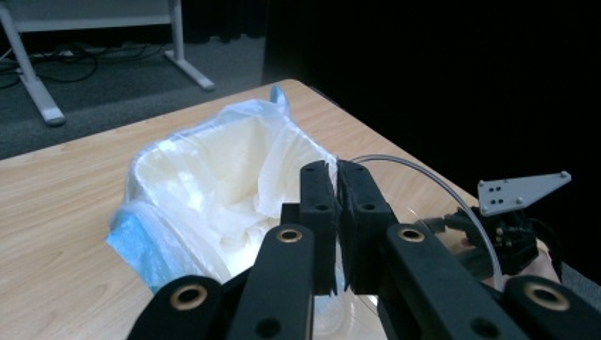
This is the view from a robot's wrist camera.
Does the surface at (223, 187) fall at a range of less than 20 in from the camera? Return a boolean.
true
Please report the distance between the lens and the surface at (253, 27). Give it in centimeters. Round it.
257
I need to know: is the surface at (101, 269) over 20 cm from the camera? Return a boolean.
true
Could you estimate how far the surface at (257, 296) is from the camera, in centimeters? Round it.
5
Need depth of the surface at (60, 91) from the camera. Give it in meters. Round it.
1.51
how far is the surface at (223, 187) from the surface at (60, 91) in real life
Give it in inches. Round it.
65
